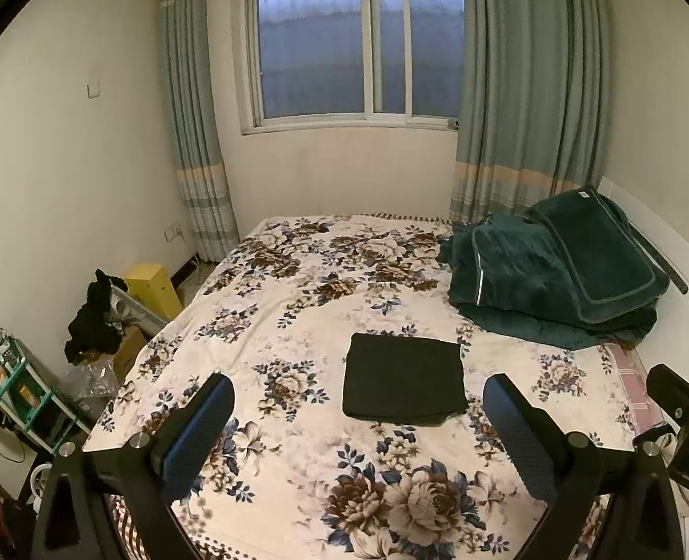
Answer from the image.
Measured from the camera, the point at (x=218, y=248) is 205.2 cm away.
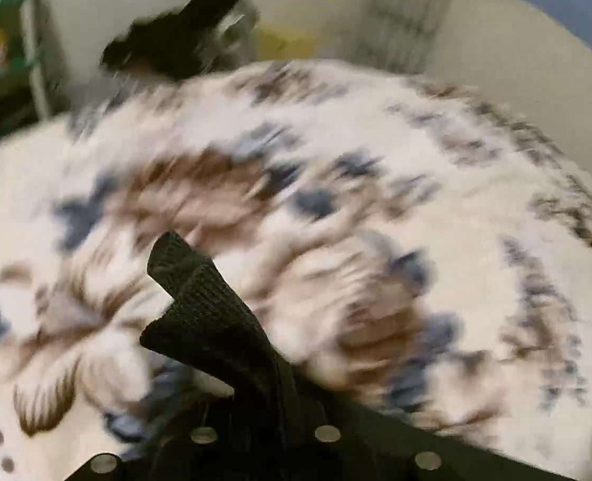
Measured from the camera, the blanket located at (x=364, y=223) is 29.4 cm away.
